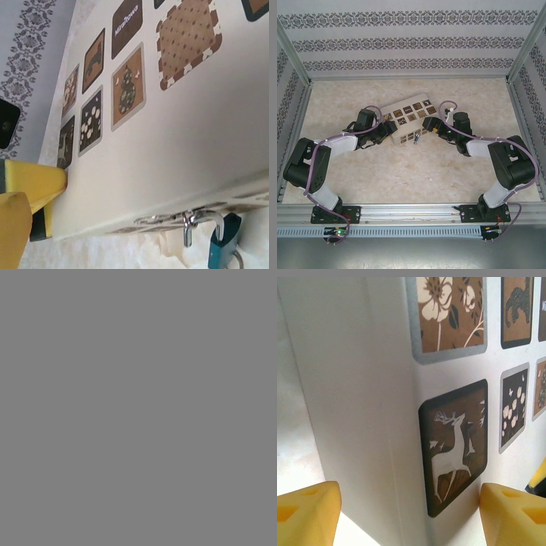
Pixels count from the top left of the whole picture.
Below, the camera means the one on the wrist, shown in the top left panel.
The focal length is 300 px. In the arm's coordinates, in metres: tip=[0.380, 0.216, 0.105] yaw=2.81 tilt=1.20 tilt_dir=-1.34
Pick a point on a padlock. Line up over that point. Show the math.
Padlock: at (224, 242)
Spot straight below the gripper: (199, 208)
Offset right in the image ≈ -0.050 m (as if seen from straight overhead; perspective puts the point's pixel right of the landing spot)
Offset up in the image ≈ -0.012 m
Image right, in the arm's axes = (cos(yaw), sin(yaw)) = (cos(2.81), sin(2.81)) = (-0.946, 0.326)
Image up, in the arm's axes = (-sin(yaw), cos(yaw)) = (-0.326, -0.946)
Move = offset right * image right + offset up * image up = -0.050 * (-0.946, 0.326) + (-0.012) * (-0.326, -0.946) = (0.051, -0.005) m
Goal = tip + move = (0.380, 0.216) + (0.051, -0.005) = (0.431, 0.211) m
Distance to move = sqrt(0.051^2 + (-0.005)^2) = 0.051 m
Lined up already (within 0.02 m)? 0.051 >= 0.02, so no
